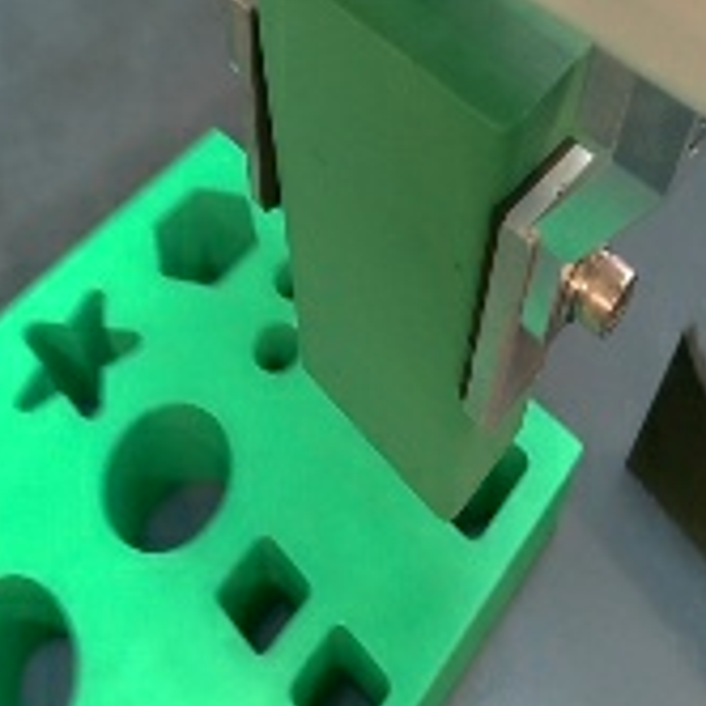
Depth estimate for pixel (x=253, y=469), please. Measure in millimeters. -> Roughly 268 millimeters
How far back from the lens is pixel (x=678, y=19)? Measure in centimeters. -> Roughly 6.5 centimeters
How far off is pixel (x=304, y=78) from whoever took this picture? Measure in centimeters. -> Roughly 12.7 centimeters
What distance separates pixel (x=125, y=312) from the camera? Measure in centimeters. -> Roughly 30.8 centimeters
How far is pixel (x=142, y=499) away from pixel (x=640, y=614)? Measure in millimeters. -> Roughly 224 millimeters
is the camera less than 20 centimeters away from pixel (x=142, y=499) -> No
